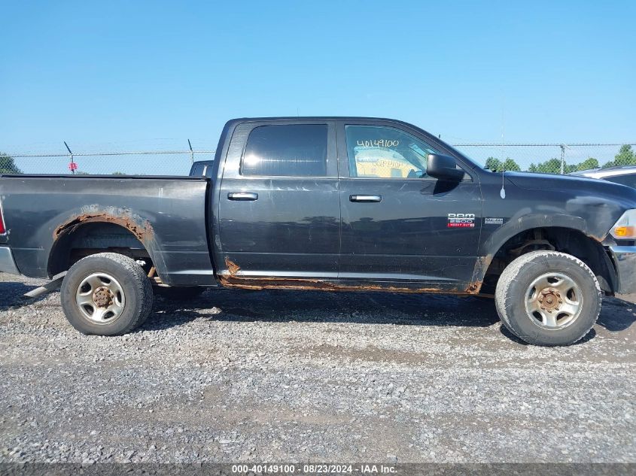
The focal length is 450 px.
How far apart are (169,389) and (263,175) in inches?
77.6

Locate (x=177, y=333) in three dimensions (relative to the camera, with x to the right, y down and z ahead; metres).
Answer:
(-1.29, 0.88, 4.15)

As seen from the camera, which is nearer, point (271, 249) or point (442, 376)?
point (442, 376)

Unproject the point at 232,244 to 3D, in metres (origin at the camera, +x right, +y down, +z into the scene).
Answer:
(-0.77, 0.05, 4.07)

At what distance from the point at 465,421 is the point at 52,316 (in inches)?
166

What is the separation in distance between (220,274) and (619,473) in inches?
125

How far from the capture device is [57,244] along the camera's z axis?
4172 mm

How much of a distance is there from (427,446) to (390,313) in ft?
8.24

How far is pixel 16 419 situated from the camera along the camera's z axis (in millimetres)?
2637

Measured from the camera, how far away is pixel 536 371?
10.9 feet

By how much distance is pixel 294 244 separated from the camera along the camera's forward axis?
4020 millimetres

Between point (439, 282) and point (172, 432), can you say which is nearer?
point (172, 432)

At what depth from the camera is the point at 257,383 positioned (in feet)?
10.2

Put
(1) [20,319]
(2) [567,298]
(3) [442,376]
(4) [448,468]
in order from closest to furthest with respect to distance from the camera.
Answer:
(4) [448,468] → (3) [442,376] → (2) [567,298] → (1) [20,319]

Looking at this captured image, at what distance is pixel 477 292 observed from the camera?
13.3 ft

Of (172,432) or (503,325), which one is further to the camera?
(503,325)

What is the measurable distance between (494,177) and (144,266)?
11.4 ft

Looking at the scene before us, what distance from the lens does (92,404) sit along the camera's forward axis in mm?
2812

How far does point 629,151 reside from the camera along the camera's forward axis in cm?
1021

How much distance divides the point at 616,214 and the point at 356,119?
2.36 metres

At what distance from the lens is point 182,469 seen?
7.12 ft

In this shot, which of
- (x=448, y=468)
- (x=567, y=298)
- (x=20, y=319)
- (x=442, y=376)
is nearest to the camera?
(x=448, y=468)

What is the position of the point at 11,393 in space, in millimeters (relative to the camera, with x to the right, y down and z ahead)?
(-2008, 1021, 2963)
